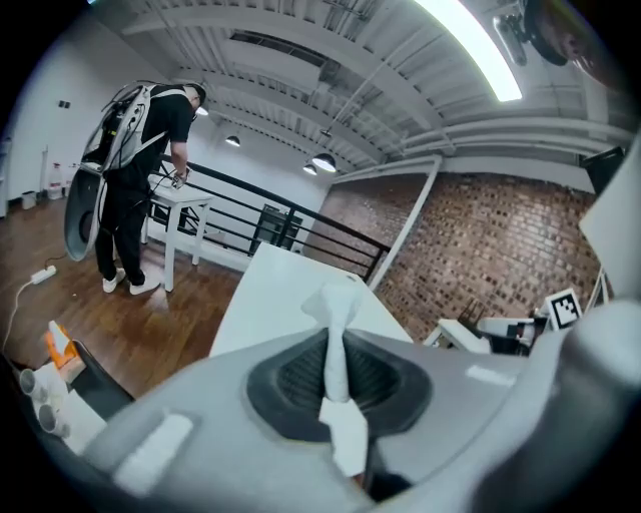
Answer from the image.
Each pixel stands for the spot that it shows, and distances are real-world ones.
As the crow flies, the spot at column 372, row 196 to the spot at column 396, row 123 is 1.54 metres.
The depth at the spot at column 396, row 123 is 1.86 metres.
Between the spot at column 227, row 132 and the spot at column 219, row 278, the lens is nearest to the spot at column 219, row 278.
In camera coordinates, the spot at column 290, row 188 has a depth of 5.39 metres.
